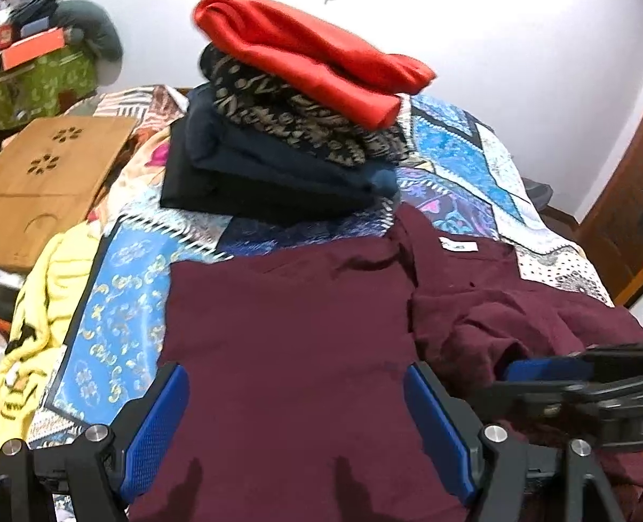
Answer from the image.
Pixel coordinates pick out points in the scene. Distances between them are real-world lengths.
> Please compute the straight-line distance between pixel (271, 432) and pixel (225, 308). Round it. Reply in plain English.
Around 4 inches.
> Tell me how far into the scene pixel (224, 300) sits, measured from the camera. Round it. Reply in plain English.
It's 11 inches away.
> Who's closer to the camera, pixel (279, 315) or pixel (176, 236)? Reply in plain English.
That would be pixel (279, 315).
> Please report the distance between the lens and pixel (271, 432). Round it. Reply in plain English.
Approximately 8 inches.
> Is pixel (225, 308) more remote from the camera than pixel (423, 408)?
Yes.
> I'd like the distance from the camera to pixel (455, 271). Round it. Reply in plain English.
About 14 inches from the camera.
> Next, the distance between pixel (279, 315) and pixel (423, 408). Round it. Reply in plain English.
Approximately 7 inches.
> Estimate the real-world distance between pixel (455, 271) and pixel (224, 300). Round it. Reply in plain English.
About 10 inches.
